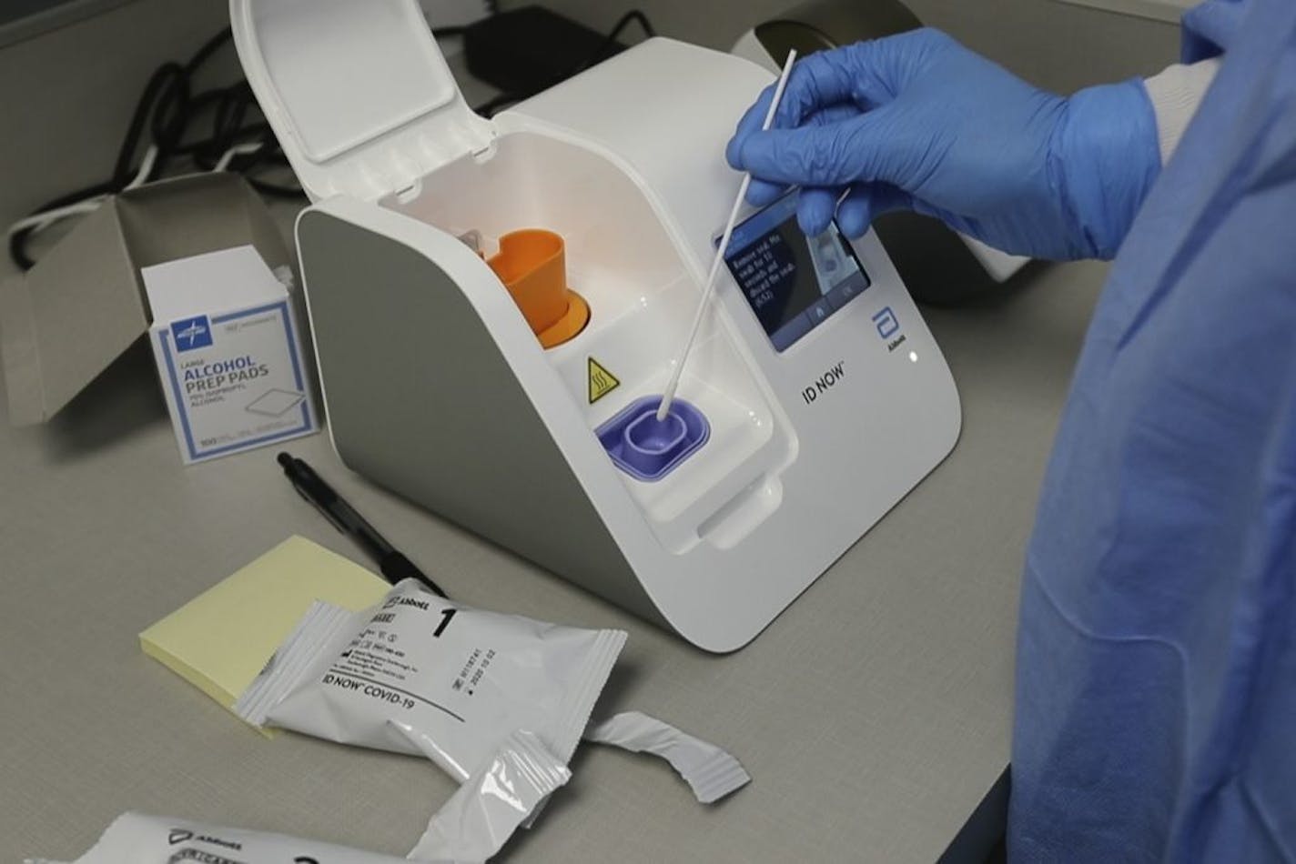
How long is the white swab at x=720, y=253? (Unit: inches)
6in

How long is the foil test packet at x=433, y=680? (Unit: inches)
5in

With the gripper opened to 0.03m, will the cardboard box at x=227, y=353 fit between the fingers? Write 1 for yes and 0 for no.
0

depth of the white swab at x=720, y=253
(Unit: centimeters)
76cm

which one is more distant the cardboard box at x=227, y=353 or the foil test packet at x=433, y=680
the cardboard box

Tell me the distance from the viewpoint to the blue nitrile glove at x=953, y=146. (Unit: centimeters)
77cm

